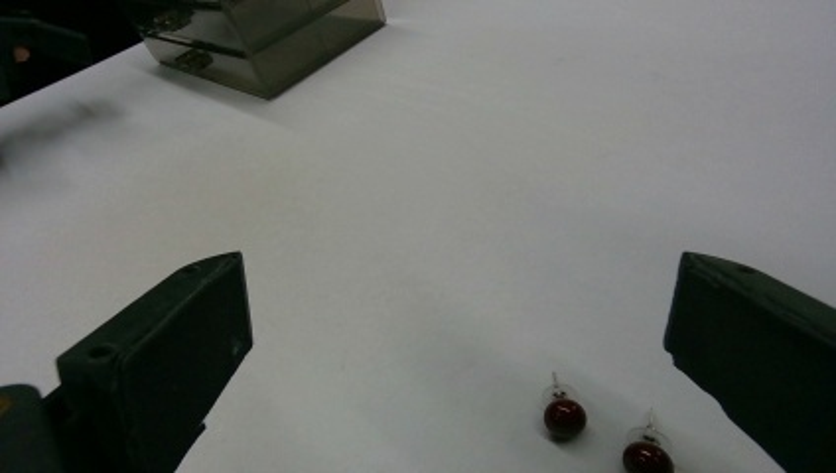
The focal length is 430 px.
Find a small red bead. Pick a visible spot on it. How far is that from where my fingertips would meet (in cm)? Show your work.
Where the fingertips would meet: at (451, 261), depth: about 11.2 cm
Small red bead: at (564, 416), depth: about 11.9 cm
Forward = object depth - fingertip depth = 11.9 - 11.2 = 0.7 cm
Right of the fingertips: about 3.2 cm
Down from the fingertips: about 4.4 cm
Distance = sqrt(forward^2 + right^2 + down^2) = sqrt(0.7^2 + 3.2^2 + 4.4^2) = 5.5 cm
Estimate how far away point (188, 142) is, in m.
0.313
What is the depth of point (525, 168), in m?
0.206
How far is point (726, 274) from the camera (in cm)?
7.6
